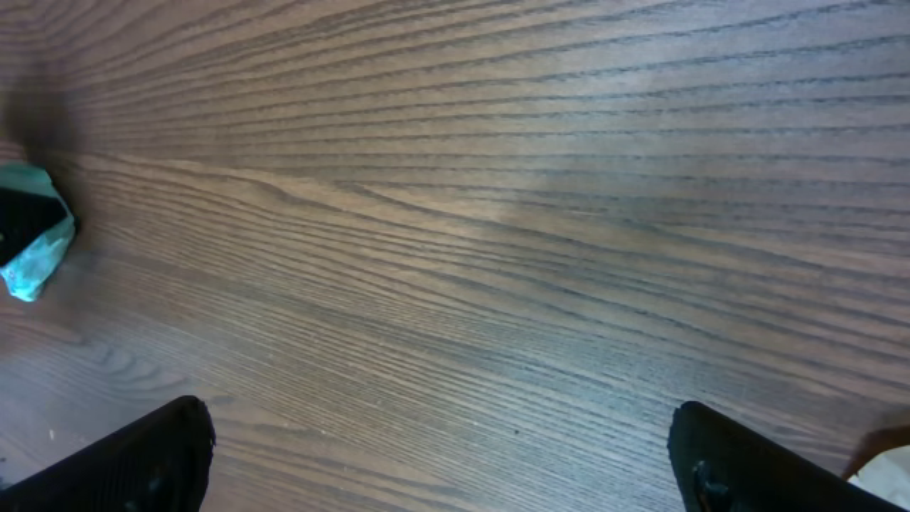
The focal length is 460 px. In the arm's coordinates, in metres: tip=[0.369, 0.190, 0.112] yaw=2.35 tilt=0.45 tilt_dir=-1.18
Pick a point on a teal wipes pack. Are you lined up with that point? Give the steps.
Teal wipes pack: pixel (33, 265)
Spot straight below the gripper: (563, 269)
Error right in the picture ≈ -0.411 m
Error up in the picture ≈ -0.046 m
Picture right, in the arm's axes = (cos(yaw), sin(yaw)) = (cos(2.35), sin(2.35)) = (-0.703, 0.711)
Picture up, in the arm's axes = (-sin(yaw), cos(yaw)) = (-0.711, -0.703)
Move = error right × picture right + error up × picture up = -0.411 × (-0.703, 0.711) + (-0.046) × (-0.711, -0.703) = (0.322, -0.260) m
Goal = tip + move = (0.369, 0.190) + (0.322, -0.260) = (0.691, -0.070) m
Distance to move = √(0.322² + (-0.260)²) = 0.414 m
Lined up (within 0.02 m)? 0.414 ≥ 0.02, so no
